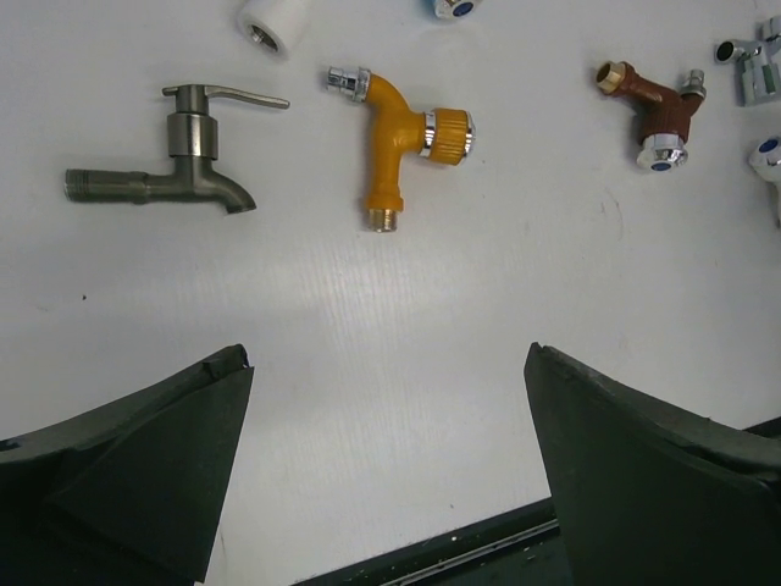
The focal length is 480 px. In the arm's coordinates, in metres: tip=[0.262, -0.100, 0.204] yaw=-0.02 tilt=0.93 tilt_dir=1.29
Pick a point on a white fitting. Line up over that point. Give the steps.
White fitting: pixel (272, 25)
Spot straight below the gripper: (299, 324)
Error right in the picture ≈ -0.022 m
Error up in the picture ≈ 0.186 m
Picture right, in the arm's axes = (cos(yaw), sin(yaw)) = (cos(-0.02), sin(-0.02)) = (1.000, -0.020)
Picture up, in the arm's axes = (-sin(yaw), cos(yaw)) = (0.020, 1.000)
Move = error right * picture right + error up * picture up = -0.022 * (1.000, -0.020) + 0.186 * (0.020, 1.000) = (-0.018, 0.186) m
New position = tip + move = (0.262, -0.100) + (-0.018, 0.186) = (0.244, 0.086) m
Distance to move = sqrt((-0.018)^2 + 0.186^2) = 0.187 m
Lined up already (within 0.02 m)? 0.187 >= 0.02, so no
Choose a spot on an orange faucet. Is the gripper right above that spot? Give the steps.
Orange faucet: pixel (441, 134)
Spot straight below the gripper: (299, 324)
Error right in the picture ≈ 0.090 m
Error up in the picture ≈ 0.130 m
Picture right, in the arm's axes = (cos(yaw), sin(yaw)) = (cos(-0.02), sin(-0.02)) = (1.000, -0.020)
Picture up, in the arm's axes = (-sin(yaw), cos(yaw)) = (0.020, 1.000)
Move = error right * picture right + error up * picture up = 0.090 * (1.000, -0.020) + 0.130 * (0.020, 1.000) = (0.093, 0.128) m
New position = tip + move = (0.262, -0.100) + (0.093, 0.128) = (0.355, 0.028) m
Distance to move = sqrt(0.093^2 + 0.128^2) = 0.158 m
Lined up (within 0.02 m)? 0.158 >= 0.02, so no
